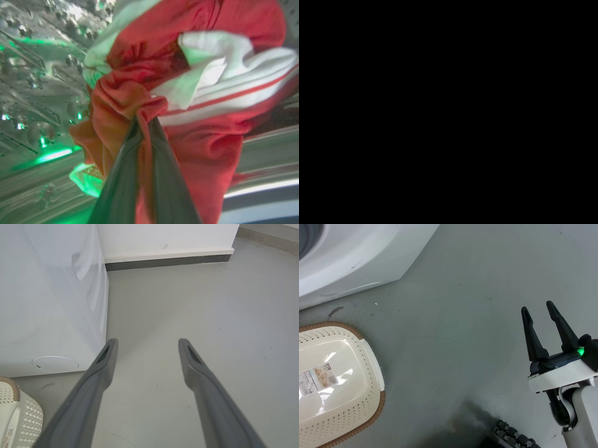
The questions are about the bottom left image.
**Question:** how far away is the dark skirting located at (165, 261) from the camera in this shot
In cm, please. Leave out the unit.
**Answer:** 82.6

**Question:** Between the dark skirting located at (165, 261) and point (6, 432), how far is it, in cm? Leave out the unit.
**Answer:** 88.3

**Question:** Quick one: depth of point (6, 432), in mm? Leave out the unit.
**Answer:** 265

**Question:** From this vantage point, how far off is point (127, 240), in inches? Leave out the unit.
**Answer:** 28.5

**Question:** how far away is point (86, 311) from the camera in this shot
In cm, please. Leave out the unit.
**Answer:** 36.1

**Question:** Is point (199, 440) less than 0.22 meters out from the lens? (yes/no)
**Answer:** No.

